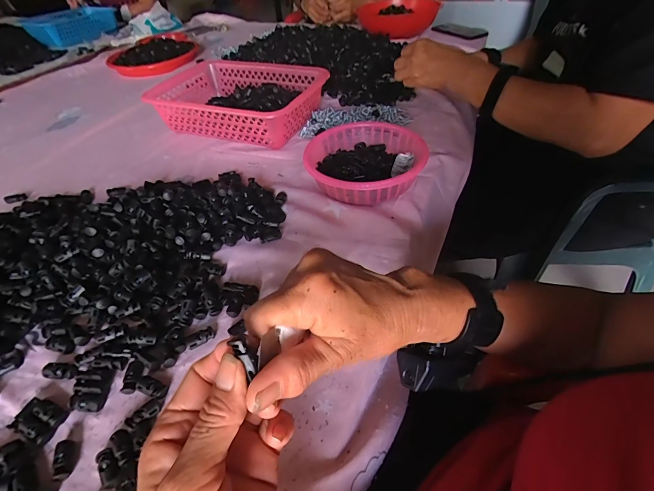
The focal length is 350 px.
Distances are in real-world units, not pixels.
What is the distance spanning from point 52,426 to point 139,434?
0.077m

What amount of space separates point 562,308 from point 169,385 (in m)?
0.346

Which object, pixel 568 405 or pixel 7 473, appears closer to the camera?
pixel 568 405

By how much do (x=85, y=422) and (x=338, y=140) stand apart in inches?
18.23

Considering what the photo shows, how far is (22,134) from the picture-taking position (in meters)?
0.702

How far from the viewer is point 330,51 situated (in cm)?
81.3

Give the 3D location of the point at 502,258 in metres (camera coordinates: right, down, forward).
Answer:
(0.321, 0.024, 0.641)

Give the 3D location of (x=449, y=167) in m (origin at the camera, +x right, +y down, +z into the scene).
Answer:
(0.191, -0.121, 0.544)

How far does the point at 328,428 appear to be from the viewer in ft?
0.921

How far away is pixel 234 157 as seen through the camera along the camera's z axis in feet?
1.940

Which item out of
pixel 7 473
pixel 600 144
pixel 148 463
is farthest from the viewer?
pixel 600 144

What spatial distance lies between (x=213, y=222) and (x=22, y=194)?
13.43 inches

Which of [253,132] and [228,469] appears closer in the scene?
[228,469]

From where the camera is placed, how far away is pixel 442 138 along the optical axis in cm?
58.7

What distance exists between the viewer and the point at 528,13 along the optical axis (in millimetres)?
1788

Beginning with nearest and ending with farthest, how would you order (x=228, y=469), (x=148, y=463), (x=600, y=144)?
(x=148, y=463) → (x=228, y=469) → (x=600, y=144)

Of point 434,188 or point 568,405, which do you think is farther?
point 434,188

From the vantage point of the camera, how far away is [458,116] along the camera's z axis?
63.1 centimetres

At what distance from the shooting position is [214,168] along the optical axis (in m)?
0.570

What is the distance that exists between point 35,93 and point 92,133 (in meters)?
0.333

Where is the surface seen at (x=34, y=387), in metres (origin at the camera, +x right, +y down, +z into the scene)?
(-0.268, 0.130, 0.320)

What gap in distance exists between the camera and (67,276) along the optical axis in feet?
1.259

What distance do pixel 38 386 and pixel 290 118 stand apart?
0.475 m
